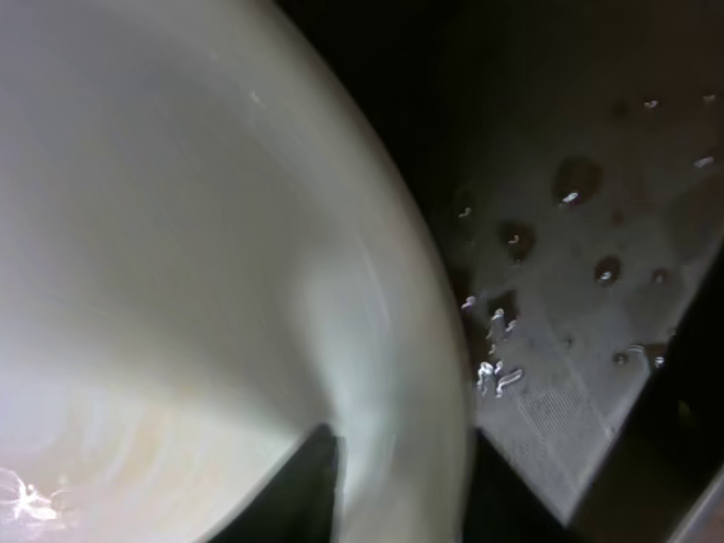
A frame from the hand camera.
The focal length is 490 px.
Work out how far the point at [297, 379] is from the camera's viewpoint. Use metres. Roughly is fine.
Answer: roughly 0.09 m
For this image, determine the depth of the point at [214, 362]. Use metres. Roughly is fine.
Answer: roughly 0.09 m
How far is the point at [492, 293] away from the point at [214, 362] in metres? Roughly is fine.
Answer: roughly 0.05 m
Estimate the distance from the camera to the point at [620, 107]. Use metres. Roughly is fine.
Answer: roughly 0.08 m
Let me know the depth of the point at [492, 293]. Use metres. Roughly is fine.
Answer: roughly 0.09 m
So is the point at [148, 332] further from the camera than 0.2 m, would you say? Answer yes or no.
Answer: no
